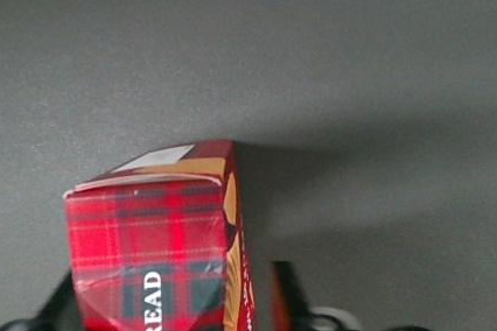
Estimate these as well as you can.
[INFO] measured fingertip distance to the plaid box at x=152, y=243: 2.2in
